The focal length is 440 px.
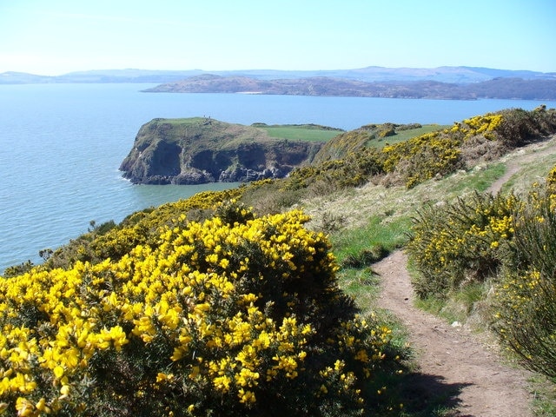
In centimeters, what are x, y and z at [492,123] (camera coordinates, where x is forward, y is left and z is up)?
(1911, -920, 364)

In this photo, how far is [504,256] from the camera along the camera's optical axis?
265 inches

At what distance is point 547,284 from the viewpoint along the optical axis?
4.82m

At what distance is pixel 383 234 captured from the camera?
11984mm

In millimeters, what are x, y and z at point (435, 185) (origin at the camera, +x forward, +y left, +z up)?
(15688, -5563, 812)

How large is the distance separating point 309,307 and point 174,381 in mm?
2483

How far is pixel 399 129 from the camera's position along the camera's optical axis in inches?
1719

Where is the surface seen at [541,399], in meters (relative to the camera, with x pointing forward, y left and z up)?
(4.64, -2.75, -1.99)

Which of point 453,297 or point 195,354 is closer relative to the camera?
point 195,354

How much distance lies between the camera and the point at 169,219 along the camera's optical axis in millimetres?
19062

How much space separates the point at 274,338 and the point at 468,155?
1611 cm

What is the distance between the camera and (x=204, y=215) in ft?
58.4

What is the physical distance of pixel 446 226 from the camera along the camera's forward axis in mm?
8078

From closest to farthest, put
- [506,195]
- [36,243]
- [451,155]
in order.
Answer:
[506,195] → [451,155] → [36,243]

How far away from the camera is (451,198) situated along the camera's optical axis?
13531 mm

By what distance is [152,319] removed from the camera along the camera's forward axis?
3.21 metres

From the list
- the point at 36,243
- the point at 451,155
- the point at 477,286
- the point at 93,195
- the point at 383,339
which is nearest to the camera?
the point at 383,339

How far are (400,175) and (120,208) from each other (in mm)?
55381

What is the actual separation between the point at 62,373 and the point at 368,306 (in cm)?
626

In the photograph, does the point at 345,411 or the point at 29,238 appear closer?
the point at 345,411

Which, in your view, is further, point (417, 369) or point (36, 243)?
point (36, 243)

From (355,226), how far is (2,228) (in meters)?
50.5

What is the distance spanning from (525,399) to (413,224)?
6522mm
